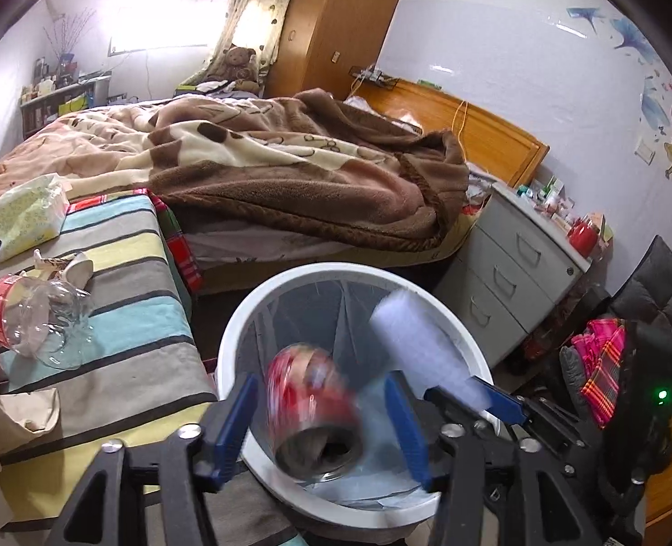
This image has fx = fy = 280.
Compared with the point at (190,463), is the point at (155,92) farther from the camera?
[1] No
[2] Yes
Answer:
2
What depth would a depth sensor at the camera report for the point at (318,156)?
[1] 156 mm
[2] 706 mm
[3] 427 mm
[4] 258 mm
Answer:
2
At what distance from the camera does the point at (91,215) appear?
[1] 250 mm
[2] 475 mm
Answer:
1
